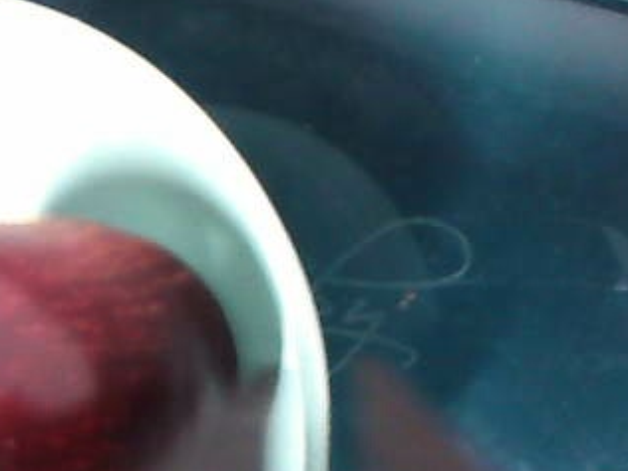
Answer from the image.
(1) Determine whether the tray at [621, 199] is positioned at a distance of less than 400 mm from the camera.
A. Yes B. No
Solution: A.
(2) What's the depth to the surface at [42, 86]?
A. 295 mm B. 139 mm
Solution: B.
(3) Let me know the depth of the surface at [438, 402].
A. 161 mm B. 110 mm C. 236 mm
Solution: A.
